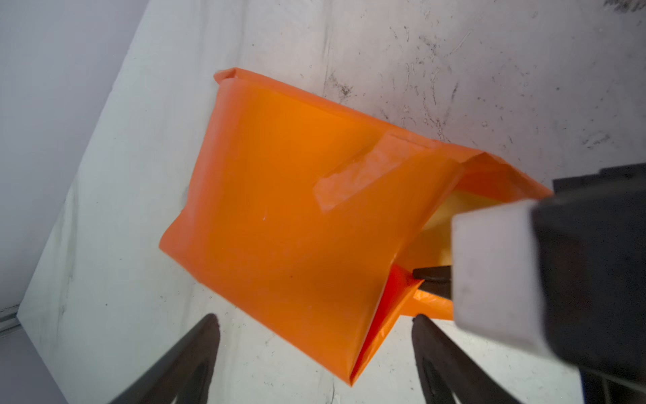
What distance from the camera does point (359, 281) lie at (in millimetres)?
121

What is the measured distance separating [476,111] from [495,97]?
0.015 m

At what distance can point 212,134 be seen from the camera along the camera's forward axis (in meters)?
0.152

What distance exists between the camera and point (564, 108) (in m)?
0.158

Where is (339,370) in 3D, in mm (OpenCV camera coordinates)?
(12, 89, 127)

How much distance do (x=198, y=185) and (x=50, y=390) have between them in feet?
1.748

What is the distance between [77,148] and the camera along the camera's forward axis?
322mm

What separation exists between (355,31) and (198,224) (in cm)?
19.7

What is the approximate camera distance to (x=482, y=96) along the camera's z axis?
17.2cm

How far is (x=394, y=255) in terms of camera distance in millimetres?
115

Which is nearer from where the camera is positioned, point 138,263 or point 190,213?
point 190,213

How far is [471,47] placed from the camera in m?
0.173

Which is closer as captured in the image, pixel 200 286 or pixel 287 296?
pixel 287 296

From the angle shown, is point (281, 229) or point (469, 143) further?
point (469, 143)

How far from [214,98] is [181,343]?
23.6 centimetres

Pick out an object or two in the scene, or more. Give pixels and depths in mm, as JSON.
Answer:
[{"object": "table", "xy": [122, 227], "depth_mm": 305}]

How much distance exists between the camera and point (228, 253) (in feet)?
0.491

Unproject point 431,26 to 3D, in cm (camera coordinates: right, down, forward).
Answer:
(9.1, -12.9, 18.0)
